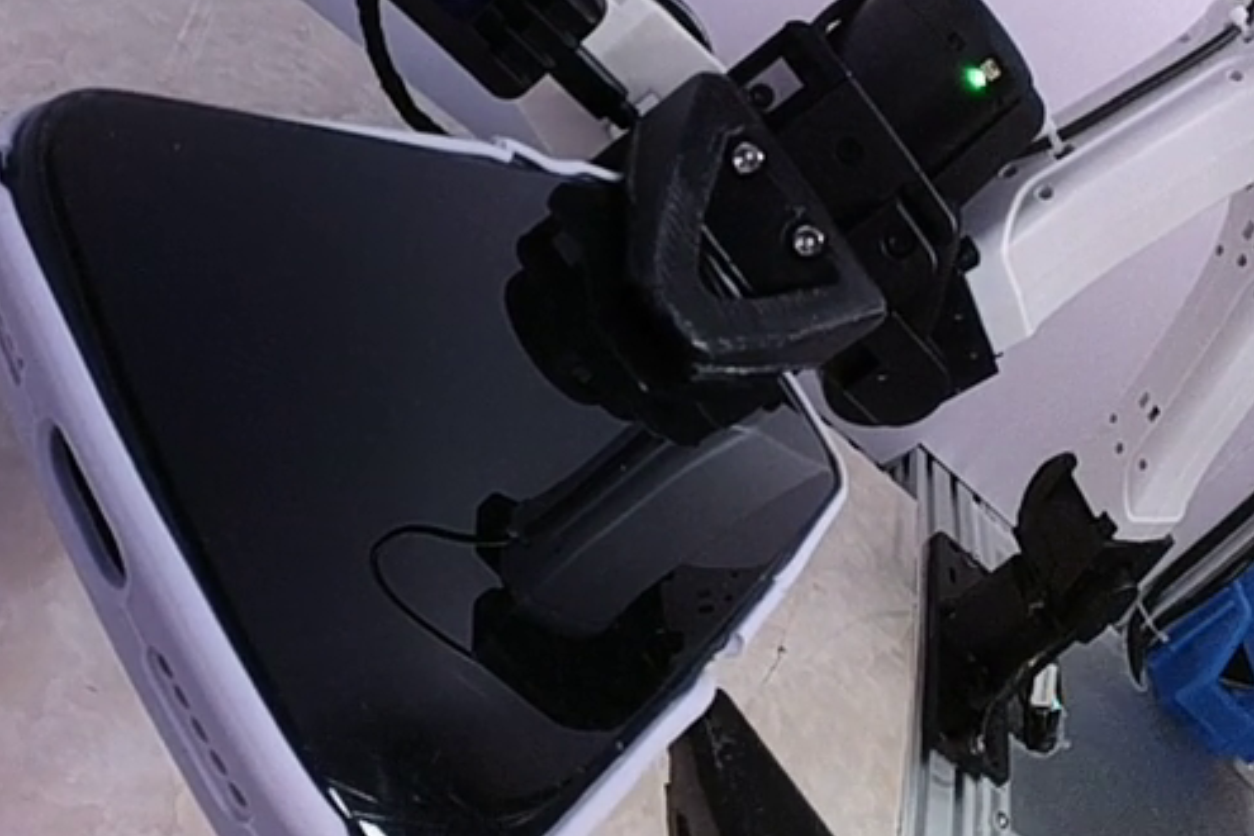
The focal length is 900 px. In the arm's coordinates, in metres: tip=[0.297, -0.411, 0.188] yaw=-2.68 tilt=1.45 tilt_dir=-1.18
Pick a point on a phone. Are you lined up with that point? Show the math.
Phone: pixel (279, 399)
Spot straight below the gripper: (532, 728)
Gap right in the picture ≈ -0.042 m
Gap up in the picture ≈ 0.001 m
Picture right, in the arm's axes = (cos(yaw), sin(yaw)) = (cos(-2.68), sin(-2.68)) = (-0.895, -0.445)
Picture up, in the arm's axes = (-sin(yaw), cos(yaw)) = (0.445, -0.895)
Move = gap right × picture right + gap up × picture up = -0.042 × (-0.895, -0.445) + 0.001 × (0.445, -0.895) = (0.038, 0.018) m
New position = tip + move = (0.297, -0.411) + (0.038, 0.018) = (0.335, -0.393) m
Distance to move = √(0.038² + 0.018²) = 0.042 m
Lined up (within 0.02 m)? 0.042 ≥ 0.02, so no
